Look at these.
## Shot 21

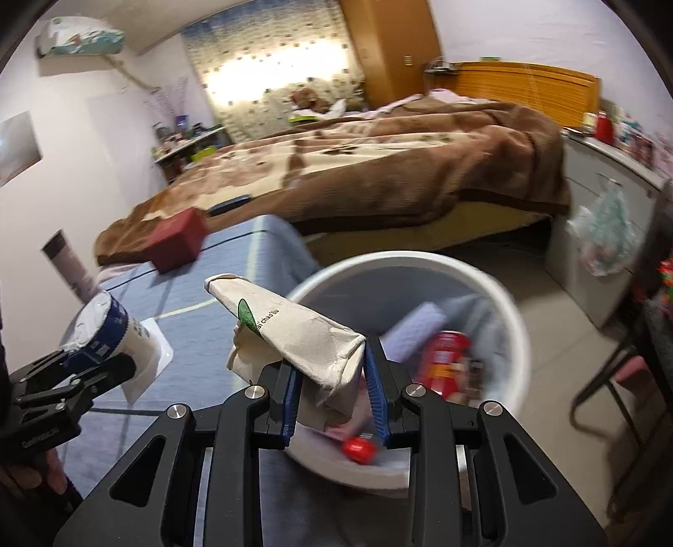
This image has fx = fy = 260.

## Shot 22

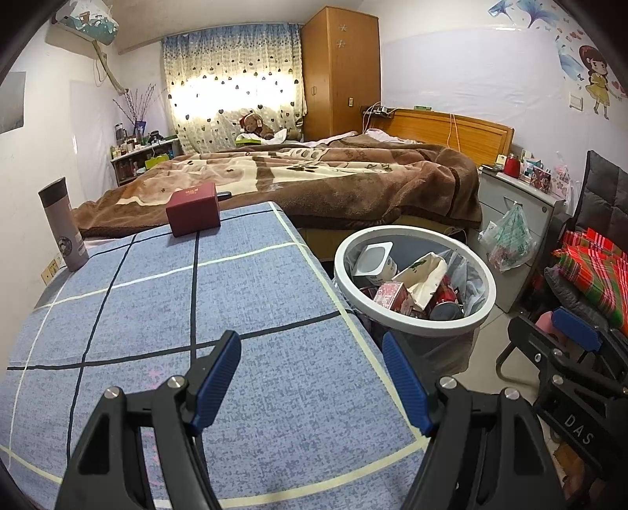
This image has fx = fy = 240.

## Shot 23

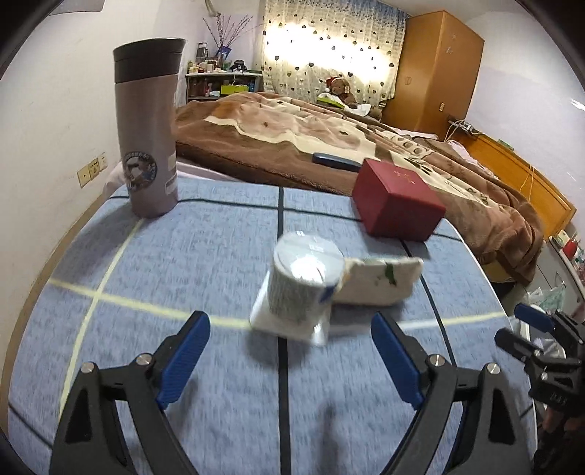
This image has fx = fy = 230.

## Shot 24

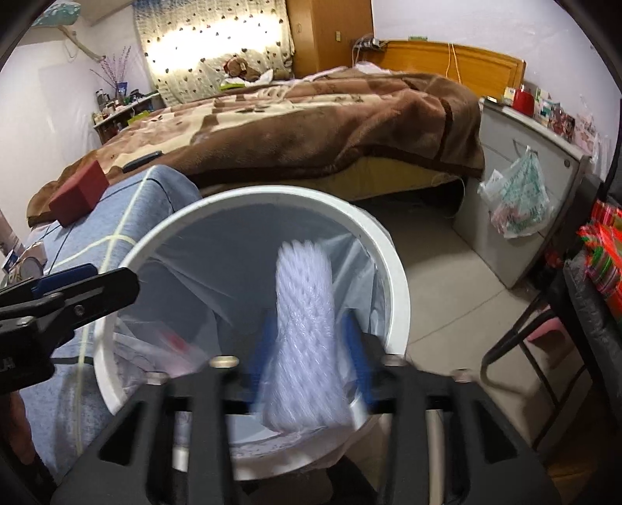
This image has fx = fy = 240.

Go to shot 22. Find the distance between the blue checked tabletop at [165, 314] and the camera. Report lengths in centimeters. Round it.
25 cm
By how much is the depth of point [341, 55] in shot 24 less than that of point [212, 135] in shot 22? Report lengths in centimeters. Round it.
79 cm
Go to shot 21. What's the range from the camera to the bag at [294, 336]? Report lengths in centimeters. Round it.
10 cm
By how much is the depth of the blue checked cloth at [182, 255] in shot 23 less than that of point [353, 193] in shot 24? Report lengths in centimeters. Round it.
44 cm
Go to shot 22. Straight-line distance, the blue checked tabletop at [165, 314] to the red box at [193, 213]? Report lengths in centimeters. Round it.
22 cm
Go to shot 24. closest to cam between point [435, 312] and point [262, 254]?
point [262, 254]
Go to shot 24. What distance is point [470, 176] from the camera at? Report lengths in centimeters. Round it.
64 cm
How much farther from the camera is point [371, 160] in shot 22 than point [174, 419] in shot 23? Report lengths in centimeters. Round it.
96 cm
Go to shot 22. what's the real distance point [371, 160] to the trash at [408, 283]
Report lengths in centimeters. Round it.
93 cm
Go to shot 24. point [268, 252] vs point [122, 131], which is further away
point [122, 131]
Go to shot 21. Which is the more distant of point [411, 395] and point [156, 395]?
point [156, 395]
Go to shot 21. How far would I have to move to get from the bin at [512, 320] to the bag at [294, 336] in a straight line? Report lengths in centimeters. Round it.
18 cm
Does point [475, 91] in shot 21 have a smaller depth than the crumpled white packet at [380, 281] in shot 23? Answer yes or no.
no
